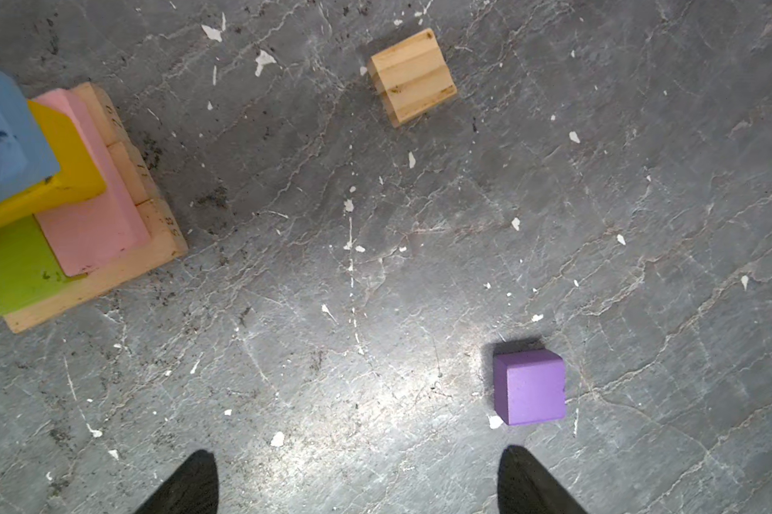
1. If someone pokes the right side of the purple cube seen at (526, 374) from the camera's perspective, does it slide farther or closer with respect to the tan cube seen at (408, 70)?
closer
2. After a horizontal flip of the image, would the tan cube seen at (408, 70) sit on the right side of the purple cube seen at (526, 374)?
yes
